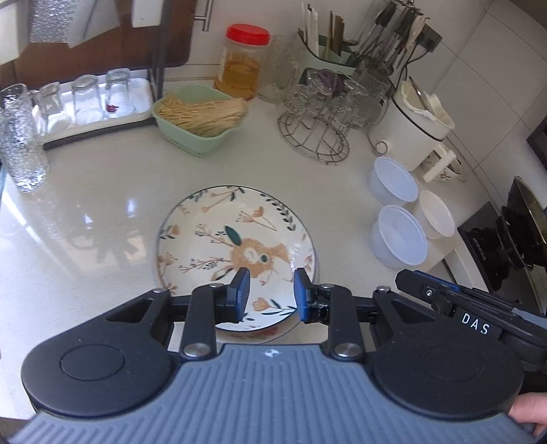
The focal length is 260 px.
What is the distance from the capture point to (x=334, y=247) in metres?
0.395

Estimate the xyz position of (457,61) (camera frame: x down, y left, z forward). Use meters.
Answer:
(-0.698, -0.838, 0.777)

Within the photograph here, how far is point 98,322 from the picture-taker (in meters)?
0.061

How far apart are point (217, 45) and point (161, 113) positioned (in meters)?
0.249

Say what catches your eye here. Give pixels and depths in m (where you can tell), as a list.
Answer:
- floral plate [236,246]: 0.310 m
- stove [513,236]
- white cooker [414,126]: 0.493 m
- red-lidded jar [241,61]: 0.458 m
- white counter [103,212]: 0.300 m
- tall glass [21,147]

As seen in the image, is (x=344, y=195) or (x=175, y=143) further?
(x=344, y=195)

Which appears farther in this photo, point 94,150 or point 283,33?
point 283,33

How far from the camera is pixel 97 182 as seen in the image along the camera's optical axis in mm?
318

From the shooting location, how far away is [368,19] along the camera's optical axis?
1.731 feet

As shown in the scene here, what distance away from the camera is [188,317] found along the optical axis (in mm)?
76

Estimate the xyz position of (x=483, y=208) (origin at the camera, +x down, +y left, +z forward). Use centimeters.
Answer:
(-2.3, -76.9, 70.2)

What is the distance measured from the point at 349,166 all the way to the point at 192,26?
1.411 ft

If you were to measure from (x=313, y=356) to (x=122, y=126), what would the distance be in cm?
46.4

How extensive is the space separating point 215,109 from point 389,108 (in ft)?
1.360

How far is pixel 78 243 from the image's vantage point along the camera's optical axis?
265 millimetres

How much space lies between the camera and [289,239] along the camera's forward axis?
337 mm

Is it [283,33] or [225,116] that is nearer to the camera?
[225,116]

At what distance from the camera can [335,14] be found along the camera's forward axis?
1.625ft
